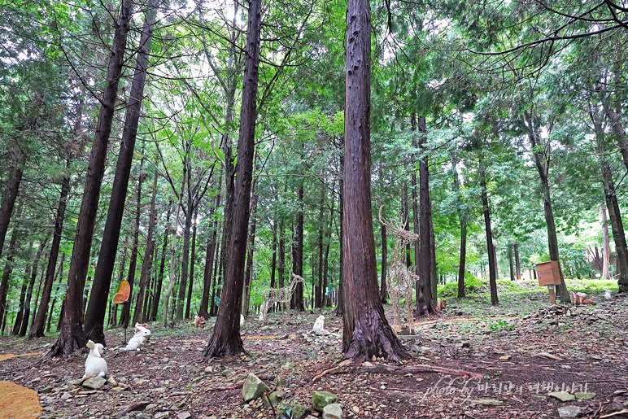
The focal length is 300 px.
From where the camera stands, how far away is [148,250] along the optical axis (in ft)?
48.1

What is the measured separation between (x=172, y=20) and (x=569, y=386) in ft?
35.9

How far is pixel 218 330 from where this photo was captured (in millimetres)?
5711

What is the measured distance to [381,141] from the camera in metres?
13.8

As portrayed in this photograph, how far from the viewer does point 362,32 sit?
16.4ft

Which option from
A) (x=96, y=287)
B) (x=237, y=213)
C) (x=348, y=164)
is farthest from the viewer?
(x=96, y=287)

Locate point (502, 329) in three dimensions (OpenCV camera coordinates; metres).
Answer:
(4.44, 2.82, 7.18)

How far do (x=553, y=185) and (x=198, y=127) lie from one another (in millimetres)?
16545

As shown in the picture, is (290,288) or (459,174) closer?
(290,288)

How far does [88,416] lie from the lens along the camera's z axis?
132 inches

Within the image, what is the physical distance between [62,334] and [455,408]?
7494mm

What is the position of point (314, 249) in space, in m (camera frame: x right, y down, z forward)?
(0.03, 2.81, 21.50)

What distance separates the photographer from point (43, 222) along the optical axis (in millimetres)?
12727

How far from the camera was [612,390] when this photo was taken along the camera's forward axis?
2.83 metres

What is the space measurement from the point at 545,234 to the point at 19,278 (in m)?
38.6

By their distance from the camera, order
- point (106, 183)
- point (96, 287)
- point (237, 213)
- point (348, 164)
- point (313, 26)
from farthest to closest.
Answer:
1. point (106, 183)
2. point (313, 26)
3. point (96, 287)
4. point (237, 213)
5. point (348, 164)

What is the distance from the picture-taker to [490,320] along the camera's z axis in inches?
348

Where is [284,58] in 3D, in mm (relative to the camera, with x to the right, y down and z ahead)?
(-842, -4268, 8641)

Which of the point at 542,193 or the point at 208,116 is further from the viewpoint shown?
the point at 542,193

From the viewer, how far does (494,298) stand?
1384 cm

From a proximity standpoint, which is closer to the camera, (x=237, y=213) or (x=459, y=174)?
(x=237, y=213)

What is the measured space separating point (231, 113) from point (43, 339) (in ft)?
38.1

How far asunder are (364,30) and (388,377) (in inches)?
201
